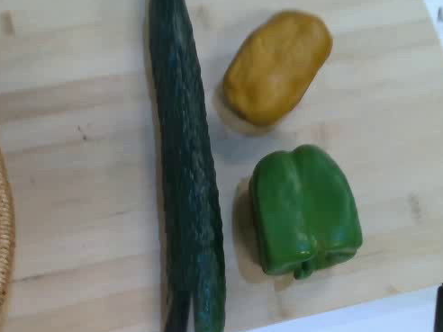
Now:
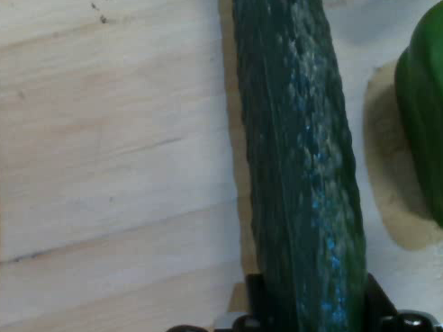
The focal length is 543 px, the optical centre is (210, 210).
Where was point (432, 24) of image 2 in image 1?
[259, 169]
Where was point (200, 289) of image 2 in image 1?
[132, 301]
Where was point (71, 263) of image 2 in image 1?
[57, 283]
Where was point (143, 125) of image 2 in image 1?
[105, 203]
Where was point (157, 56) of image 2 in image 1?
[116, 162]
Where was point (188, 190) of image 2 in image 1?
[129, 243]
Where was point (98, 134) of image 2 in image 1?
[78, 207]
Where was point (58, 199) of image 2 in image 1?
[51, 244]
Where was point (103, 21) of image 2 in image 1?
[84, 138]
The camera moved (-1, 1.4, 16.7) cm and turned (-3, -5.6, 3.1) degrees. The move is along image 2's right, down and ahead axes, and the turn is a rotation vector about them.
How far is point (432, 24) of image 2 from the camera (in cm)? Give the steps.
Match in image 1: (259, 169)
Lens distortion: small
Without the rotation = (259, 169) rotated by (3, 5.6, -3.1) degrees = (310, 135)
Parallax in x = 310 - 432 = -122 px
Pixels from centre = 310 - 210 = 100 px
Depth = (focal length · move right - pixels from centre · move ahead) / parallax = (543 · (-1) - 100 · 16.7) / (-122) = (-543 - 1670) / (-122) = -2213 / (-122) = 18.1 cm
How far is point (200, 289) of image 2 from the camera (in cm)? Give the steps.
Match in image 1: (132, 301)
Lens distortion: small
Without the rotation = (132, 301) rotated by (3, 5.6, -3.1) degrees = (190, 274)
Parallax in y = 274 - 289 = -15 px
Pixels from centre = 274 - 210 = 64 px
Depth = (focal length · move down - pixels from centre · move ahead) / parallax = (543 · 1.4 - 64 · 16.7) / (-15) = (760.2 - 1068.8) / (-15) = -308.6 / (-15) = 20.6 cm
